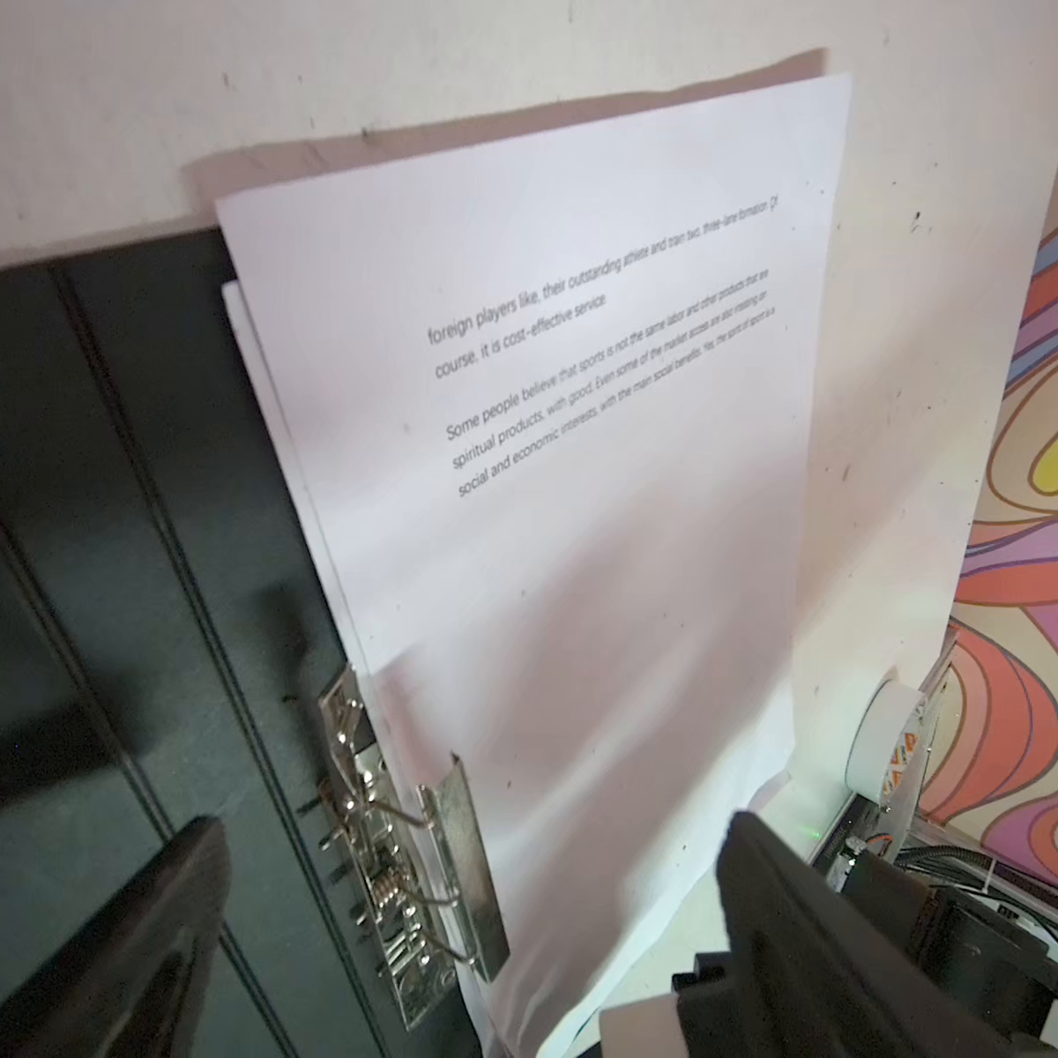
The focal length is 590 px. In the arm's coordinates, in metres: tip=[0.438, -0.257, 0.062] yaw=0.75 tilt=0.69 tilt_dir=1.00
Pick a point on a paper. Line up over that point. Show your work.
Paper: at (532, 328)
Going straight down, the gripper lands at: (326, 723)
Offset right in the image ≈ 0.057 m
Offset up in the image ≈ 0.076 m
Image right, in the arm's axes = (cos(yaw), sin(yaw)) = (cos(0.75), sin(0.75)) = (0.732, 0.682)
Image up, in the arm's axes = (-sin(yaw), cos(yaw)) = (-0.682, 0.732)
Move = offset right × image right + offset up × image up = 0.057 × (0.732, 0.682) + 0.076 × (-0.682, 0.732) = (-0.010, 0.095) m
New position = tip + move = (0.438, -0.257) + (-0.010, 0.095) = (0.428, -0.162) m
Length of the move = √((-0.010)² + 0.095²) = 0.096 m
Lined up before moving (within 0.02 m)? 0.096 ≥ 0.02, so no
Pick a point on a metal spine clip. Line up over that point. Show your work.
Metal spine clip: at (367, 799)
Going straight down, the gripper lands at: (326, 723)
Offset right in the image ≈ 0.009 m
Offset up in the image ≈ -0.022 m
Image right, in the arm's axes = (cos(yaw), sin(yaw)) = (cos(0.75), sin(0.75)) = (0.732, 0.682)
Image up, in the arm's axes = (-sin(yaw), cos(yaw)) = (-0.682, 0.732)
Move = offset right × image right + offset up × image up = 0.009 × (0.732, 0.682) + (-0.022) × (-0.682, 0.732) = (0.022, -0.010) m
New position = tip + move = (0.438, -0.257) + (0.022, -0.010) = (0.460, -0.267) m
Length of the move = √(0.022² + (-0.010)²) = 0.024 m
Lined up before moving (within 0.02 m)? 0.024 ≥ 0.02, so no
